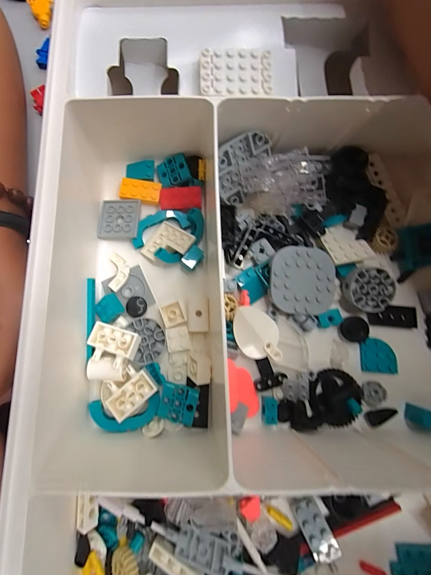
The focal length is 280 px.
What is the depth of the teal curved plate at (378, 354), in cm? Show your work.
Edge pixels: (360, 357), (396, 357)
True span ≈ 2.6 cm
Span in the image = 396 − 360 = 36 px
Depth = focal length × true span ÷ span in the image = 280 × 2.6 ÷ 36 = 20.2 cm
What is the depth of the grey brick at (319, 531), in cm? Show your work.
Edge pixels: (302, 497), (329, 565)
True span ≈ 4.5 cm
Span in the image = √((329 − 302)² + (565 − 497)²) = 73 px
Depth = focal length × true span ÷ span in the image = 280 × 4.5 ÷ 73 = 17.3 cm
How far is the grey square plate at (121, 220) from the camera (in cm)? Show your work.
Edge pixels: (98, 219), (140, 219)
True span ≈ 3.2 cm
Span in the image = 140 − 98 = 42 px
Depth = focal length × true span ÷ span in the image = 280 × 3.2 ÷ 42 = 21.3 cm
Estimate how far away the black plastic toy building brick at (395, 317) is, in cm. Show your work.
Edge pixels: (366, 315), (417, 319)
True span ≈ 3.7 cm
Span in the image = √((417 − 366)² + (319 − 315)²) = 51 px
Depth = focal length × true span ÷ span in the image = 280 × 3.7 ÷ 51 = 20.3 cm
